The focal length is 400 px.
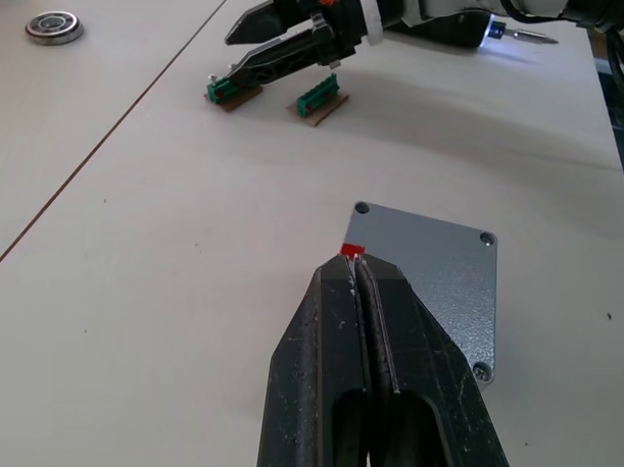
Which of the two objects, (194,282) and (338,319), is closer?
(338,319)

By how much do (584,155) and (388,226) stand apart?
0.250 m

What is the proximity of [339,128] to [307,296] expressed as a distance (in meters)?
0.280

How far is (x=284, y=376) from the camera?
6.1 centimetres

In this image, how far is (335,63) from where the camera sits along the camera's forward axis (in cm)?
32.0

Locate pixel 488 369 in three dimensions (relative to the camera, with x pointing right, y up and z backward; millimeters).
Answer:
(72, -55, -162)

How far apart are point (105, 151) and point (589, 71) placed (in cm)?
48.0

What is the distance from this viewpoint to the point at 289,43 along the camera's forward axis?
29.7 centimetres

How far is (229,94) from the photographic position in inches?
13.16

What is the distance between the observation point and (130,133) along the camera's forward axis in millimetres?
325

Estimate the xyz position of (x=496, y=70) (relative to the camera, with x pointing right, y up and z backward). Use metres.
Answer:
(0.190, 0.168, -0.411)

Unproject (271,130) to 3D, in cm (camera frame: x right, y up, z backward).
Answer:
(-3.4, 8.6, -33.4)

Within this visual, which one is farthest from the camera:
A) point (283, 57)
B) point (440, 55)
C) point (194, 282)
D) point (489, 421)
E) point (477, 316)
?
point (440, 55)

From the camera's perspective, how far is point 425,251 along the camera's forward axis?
0.195 m

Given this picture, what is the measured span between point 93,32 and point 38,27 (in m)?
0.048

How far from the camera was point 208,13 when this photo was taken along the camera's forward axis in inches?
17.50

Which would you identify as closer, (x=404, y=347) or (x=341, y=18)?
(x=404, y=347)

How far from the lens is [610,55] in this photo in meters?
0.296

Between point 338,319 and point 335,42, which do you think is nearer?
point 338,319

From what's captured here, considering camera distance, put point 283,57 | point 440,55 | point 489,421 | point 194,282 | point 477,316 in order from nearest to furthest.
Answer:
point 489,421 → point 477,316 → point 194,282 → point 283,57 → point 440,55

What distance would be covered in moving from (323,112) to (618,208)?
245mm

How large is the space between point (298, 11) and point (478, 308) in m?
0.260

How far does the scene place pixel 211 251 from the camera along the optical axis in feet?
0.853
